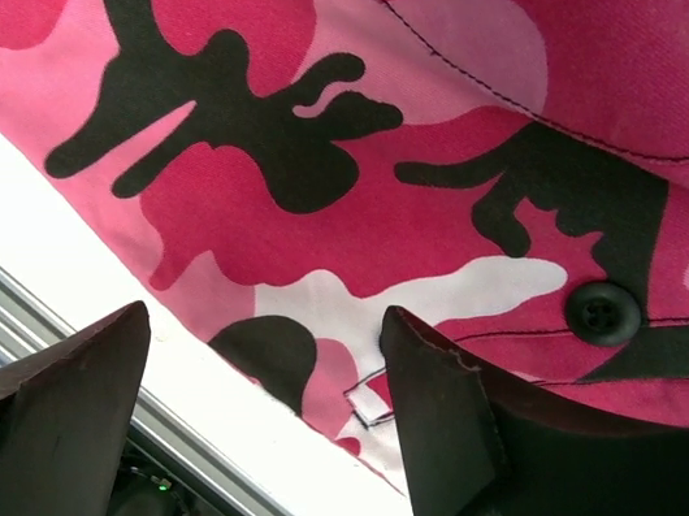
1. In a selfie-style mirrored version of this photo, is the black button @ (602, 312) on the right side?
No.
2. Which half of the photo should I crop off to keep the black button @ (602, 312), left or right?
Left.
